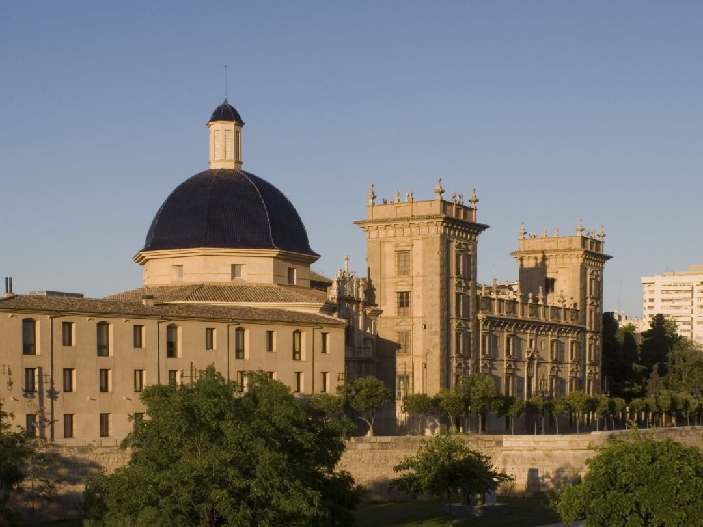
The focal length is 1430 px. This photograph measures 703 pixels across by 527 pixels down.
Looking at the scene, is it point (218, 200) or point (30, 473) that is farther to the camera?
point (218, 200)

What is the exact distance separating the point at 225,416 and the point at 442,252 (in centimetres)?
3729

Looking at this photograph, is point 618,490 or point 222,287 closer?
point 618,490

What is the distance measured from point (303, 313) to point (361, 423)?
723 cm

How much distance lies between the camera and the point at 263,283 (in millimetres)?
73125

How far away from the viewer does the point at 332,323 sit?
6525cm

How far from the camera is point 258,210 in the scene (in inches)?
2926

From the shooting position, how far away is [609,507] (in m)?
41.6

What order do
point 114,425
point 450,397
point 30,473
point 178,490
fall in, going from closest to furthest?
point 178,490, point 30,473, point 114,425, point 450,397

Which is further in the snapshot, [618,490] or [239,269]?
[239,269]

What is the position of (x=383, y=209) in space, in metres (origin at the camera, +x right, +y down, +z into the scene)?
(1.72, -2.96, 78.19)

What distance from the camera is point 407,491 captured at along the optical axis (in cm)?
5444

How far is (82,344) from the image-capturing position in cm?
5522

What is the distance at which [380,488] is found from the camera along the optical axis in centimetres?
5694

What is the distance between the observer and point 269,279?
241 feet

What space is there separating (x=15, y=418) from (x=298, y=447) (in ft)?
47.9

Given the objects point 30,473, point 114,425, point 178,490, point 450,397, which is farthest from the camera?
point 450,397

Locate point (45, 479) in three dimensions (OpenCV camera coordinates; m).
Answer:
(-10.01, 7.05, 46.84)

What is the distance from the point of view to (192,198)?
75.1 metres

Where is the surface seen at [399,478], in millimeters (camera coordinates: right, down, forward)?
(1819, 8177, 54500)

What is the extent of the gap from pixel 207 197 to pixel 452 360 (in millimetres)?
15651

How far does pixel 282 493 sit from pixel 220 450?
6.94 ft

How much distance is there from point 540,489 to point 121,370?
18.7 metres
